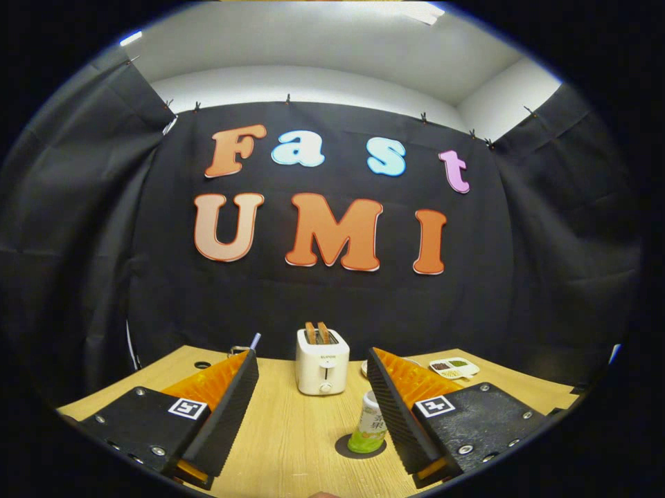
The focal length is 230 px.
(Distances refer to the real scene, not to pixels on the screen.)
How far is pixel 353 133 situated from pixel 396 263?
74.2cm

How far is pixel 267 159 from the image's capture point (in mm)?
891

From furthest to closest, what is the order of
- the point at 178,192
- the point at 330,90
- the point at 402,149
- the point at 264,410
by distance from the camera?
1. the point at 330,90
2. the point at 402,149
3. the point at 178,192
4. the point at 264,410

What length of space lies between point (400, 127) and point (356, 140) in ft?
1.091

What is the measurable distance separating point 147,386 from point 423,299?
39.25 inches

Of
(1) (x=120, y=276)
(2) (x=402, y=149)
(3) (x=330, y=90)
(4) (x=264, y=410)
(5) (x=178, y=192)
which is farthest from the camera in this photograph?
(3) (x=330, y=90)

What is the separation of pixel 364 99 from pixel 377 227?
128.0cm

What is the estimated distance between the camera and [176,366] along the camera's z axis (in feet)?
1.504

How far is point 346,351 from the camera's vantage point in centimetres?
48.9

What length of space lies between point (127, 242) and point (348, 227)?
92.0 centimetres

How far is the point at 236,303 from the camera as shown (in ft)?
2.494

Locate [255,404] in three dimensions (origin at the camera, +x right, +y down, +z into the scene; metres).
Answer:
(-0.166, 0.406, 0.373)

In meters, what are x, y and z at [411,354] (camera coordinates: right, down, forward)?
(0.345, 0.503, 0.820)

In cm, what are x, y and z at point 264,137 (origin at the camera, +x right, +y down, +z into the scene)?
(-30.8, -61.9, 92.9)

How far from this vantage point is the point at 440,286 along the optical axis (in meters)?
0.888

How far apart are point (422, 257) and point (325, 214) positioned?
0.443 meters

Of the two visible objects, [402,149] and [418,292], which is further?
[402,149]

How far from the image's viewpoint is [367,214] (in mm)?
870

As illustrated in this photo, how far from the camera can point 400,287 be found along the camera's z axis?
850 millimetres

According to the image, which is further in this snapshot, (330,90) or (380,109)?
(330,90)

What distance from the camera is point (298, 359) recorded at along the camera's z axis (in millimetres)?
507

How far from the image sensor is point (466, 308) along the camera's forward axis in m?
0.899

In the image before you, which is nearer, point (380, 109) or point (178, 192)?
point (178, 192)
